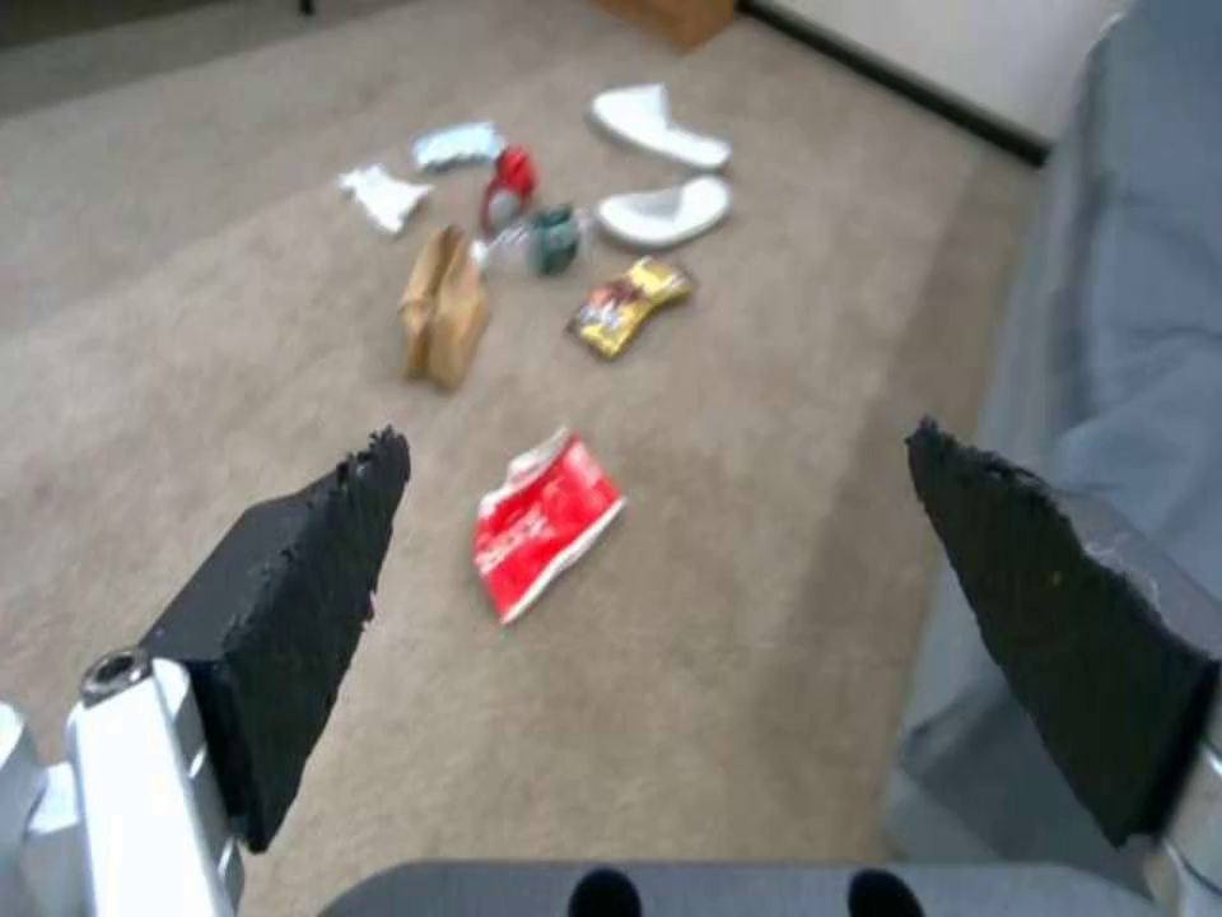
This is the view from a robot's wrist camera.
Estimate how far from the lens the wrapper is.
About 599 mm
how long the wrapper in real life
About 158 mm
